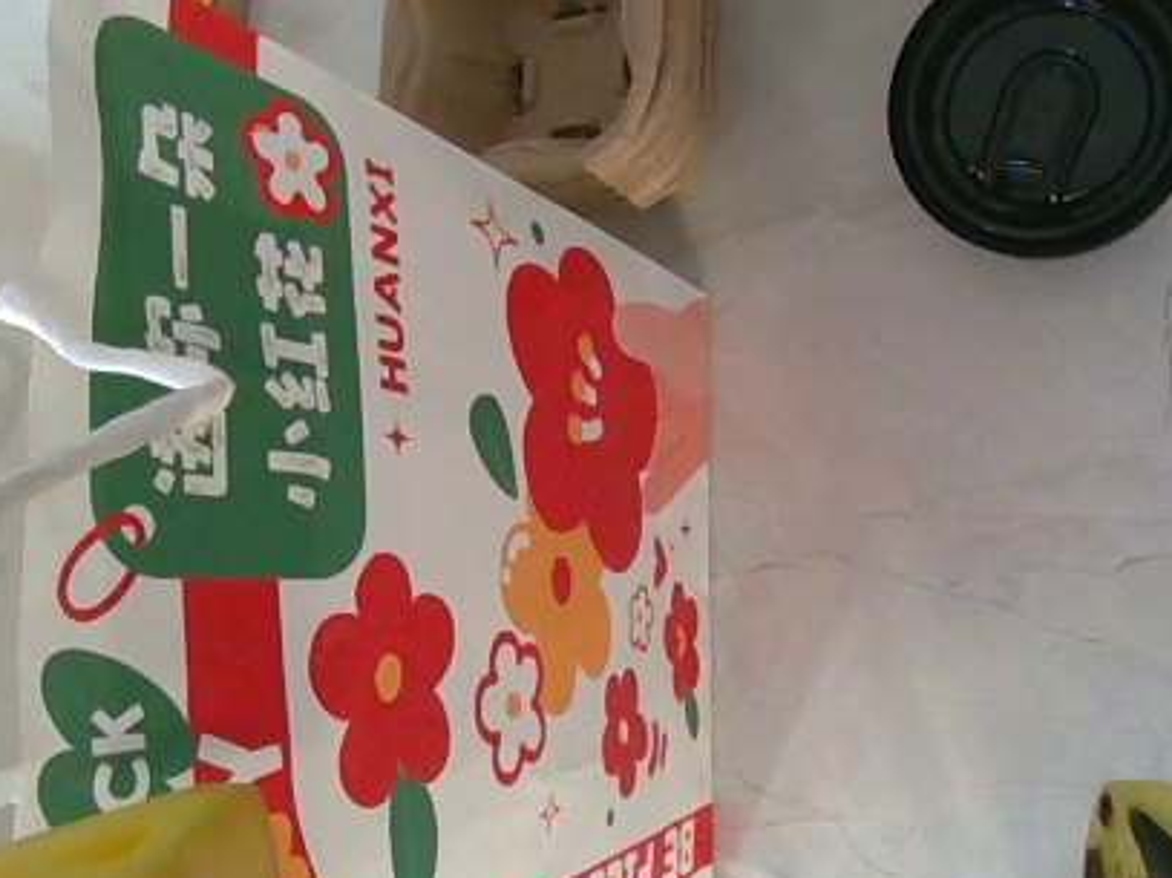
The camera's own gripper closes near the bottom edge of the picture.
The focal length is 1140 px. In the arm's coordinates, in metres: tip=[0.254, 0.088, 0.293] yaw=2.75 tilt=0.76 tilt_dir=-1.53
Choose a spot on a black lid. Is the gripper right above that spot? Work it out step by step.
Black lid: at (1055, 79)
Going straight down, the gripper lands at: (1017, 707)
Offset right in the image ≈ 0.029 m
Offset up in the image ≈ 0.188 m
Image right, in the arm's axes = (cos(yaw), sin(yaw)) = (cos(2.75), sin(2.75)) = (-0.924, 0.382)
Image up, in the arm's axes = (-sin(yaw), cos(yaw)) = (-0.382, -0.924)
Move = offset right × image right + offset up × image up = 0.029 × (-0.924, 0.382) + 0.188 × (-0.382, -0.924) = (-0.099, -0.163) m
Goal = tip + move = (0.254, 0.088) + (-0.099, -0.163) = (0.155, -0.075) m
Distance to move = √((-0.099)² + (-0.163)²) = 0.191 m
Lined up (within 0.02 m)? 0.191 ≥ 0.02, so no
